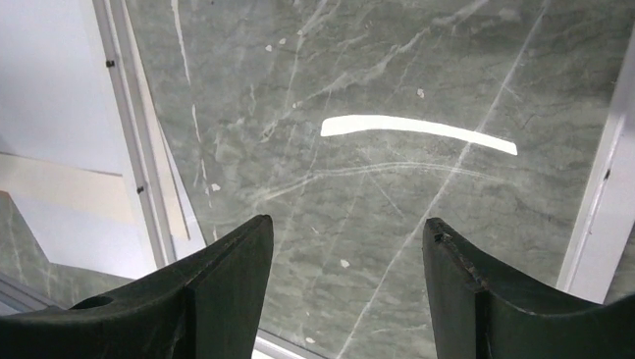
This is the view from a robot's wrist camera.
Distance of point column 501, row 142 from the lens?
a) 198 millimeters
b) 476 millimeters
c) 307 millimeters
a) 198 millimeters
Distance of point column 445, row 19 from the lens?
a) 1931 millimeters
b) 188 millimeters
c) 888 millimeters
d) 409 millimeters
b) 188 millimeters
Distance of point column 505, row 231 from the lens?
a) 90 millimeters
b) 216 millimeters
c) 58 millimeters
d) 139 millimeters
b) 216 millimeters
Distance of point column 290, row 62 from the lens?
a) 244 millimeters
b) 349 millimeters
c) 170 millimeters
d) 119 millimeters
a) 244 millimeters
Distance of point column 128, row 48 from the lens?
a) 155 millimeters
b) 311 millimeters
b) 311 millimeters
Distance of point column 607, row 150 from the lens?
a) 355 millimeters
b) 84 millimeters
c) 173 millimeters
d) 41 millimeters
c) 173 millimeters
